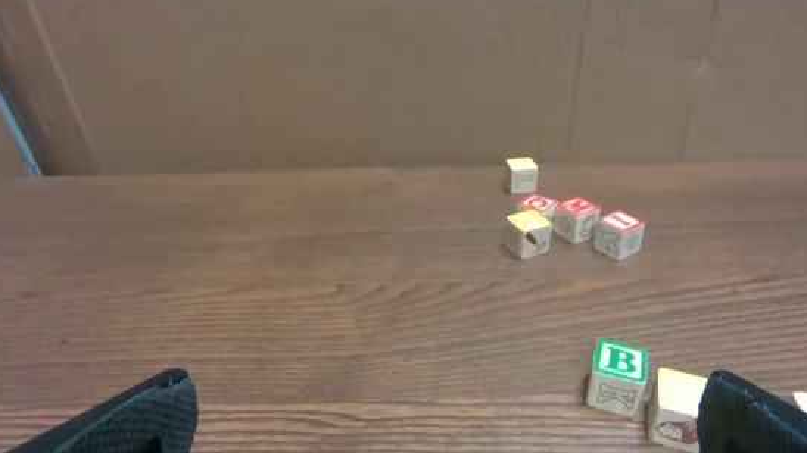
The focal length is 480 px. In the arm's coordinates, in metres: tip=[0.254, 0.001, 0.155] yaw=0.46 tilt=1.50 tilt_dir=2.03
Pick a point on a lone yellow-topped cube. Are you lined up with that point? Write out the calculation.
Lone yellow-topped cube: at (523, 175)
Where the gripper would land if lowered vertically: below the picture
Gap right in the picture ~ 0.088 m
Gap up in the picture ~ 0.416 m
Picture right, in the arm's axes = (cos(yaw), sin(yaw)) = (cos(0.46), sin(0.46)) = (0.896, 0.444)
Picture up, in the arm's axes = (-sin(yaw), cos(yaw)) = (-0.444, 0.896)
Move = gap right * picture right + gap up * picture up = 0.088 * (0.896, 0.444) + 0.416 * (-0.444, 0.896) = (-0.106, 0.412) m
Target = tip + move = (0.254, 0.001) + (-0.106, 0.412) = (0.148, 0.413) m
Distance to move = sqrt((-0.106)**2 + 0.412**2) = 0.425 m
Lined up (within 0.02 m)? 0.425 >= 0.02, so no
